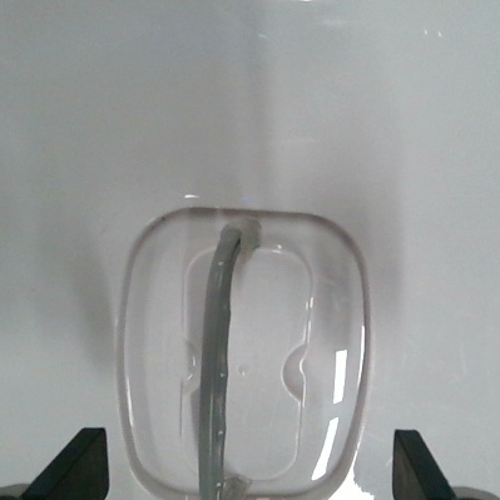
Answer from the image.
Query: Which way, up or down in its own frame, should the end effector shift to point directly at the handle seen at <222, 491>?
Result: Go down.
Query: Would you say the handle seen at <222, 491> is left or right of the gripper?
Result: Left, no doubt.
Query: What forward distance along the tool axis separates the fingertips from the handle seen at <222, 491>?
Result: Still 2.8 cm.
